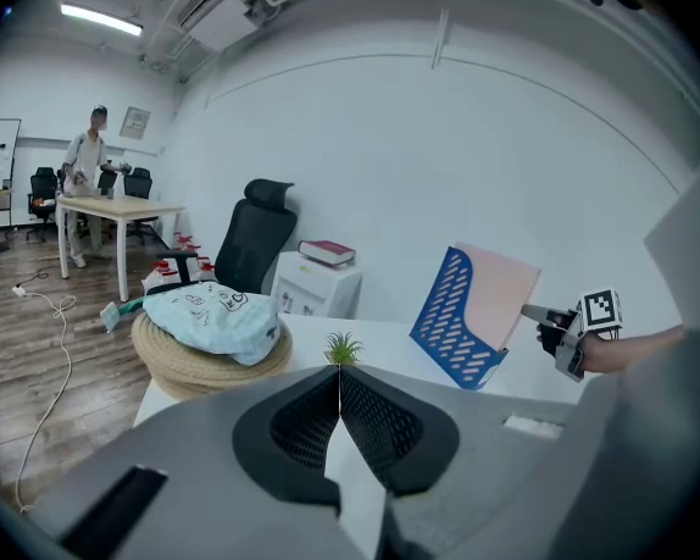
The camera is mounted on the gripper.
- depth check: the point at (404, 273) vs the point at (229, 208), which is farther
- The point at (229, 208)
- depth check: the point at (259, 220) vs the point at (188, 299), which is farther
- The point at (259, 220)
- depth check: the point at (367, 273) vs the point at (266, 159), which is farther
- The point at (266, 159)
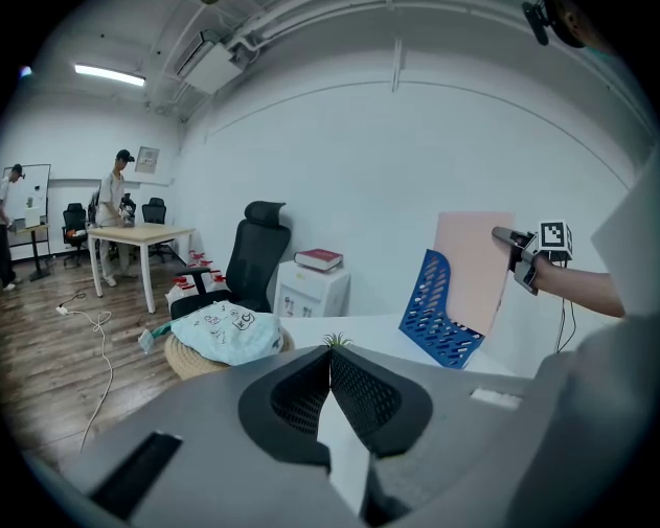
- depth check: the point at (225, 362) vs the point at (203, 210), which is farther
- The point at (203, 210)
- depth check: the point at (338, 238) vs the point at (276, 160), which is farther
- The point at (276, 160)
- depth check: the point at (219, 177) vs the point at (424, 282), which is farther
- The point at (219, 177)
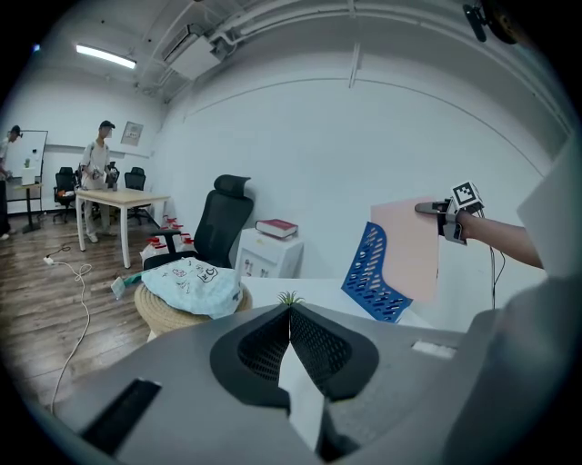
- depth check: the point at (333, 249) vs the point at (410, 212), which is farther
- The point at (333, 249)
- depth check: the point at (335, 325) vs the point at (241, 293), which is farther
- The point at (241, 293)
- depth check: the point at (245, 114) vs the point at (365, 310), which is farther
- The point at (245, 114)
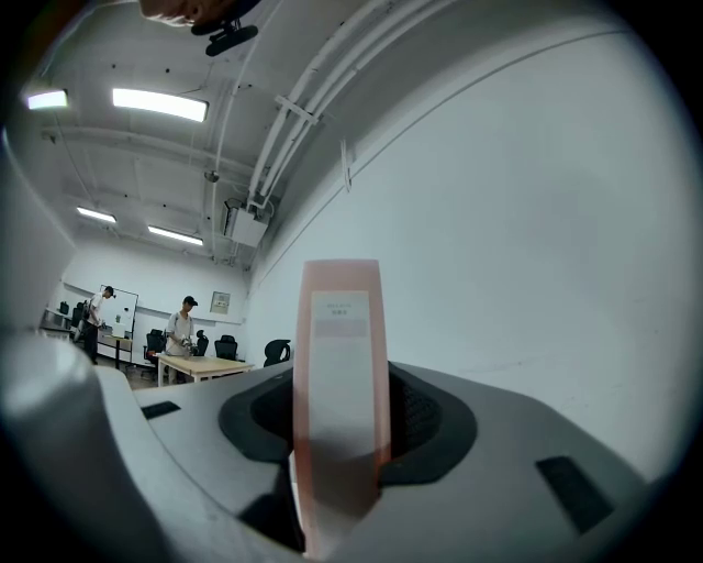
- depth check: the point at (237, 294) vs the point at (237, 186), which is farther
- The point at (237, 294)
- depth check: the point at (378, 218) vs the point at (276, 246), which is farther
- The point at (276, 246)
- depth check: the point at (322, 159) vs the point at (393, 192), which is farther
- The point at (322, 159)
